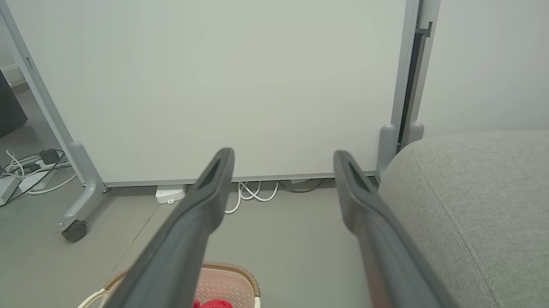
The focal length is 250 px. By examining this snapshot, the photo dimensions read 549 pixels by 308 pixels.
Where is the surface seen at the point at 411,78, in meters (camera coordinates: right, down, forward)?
(0.351, -0.194, 0.622)

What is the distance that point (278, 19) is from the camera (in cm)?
56.4

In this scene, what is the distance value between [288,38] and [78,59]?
21.55 inches

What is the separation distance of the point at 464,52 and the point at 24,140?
220.9 cm

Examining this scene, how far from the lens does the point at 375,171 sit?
2.559 ft

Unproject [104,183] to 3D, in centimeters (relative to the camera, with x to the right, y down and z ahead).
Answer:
(-58.6, 10.3, 88.5)

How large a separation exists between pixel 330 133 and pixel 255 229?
354 mm

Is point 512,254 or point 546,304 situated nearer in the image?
point 546,304

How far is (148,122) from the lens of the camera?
0.738 meters

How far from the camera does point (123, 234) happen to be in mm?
778

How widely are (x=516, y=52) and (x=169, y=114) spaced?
908mm

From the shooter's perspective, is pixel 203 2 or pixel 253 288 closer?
pixel 253 288

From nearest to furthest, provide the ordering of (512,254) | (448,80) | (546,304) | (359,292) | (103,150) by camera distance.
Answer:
(546,304) < (512,254) < (359,292) < (448,80) < (103,150)

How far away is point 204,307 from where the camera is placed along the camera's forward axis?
0.469 metres

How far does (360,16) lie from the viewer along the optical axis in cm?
54.7

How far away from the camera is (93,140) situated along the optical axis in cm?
78.6

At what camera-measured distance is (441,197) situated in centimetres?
31.3
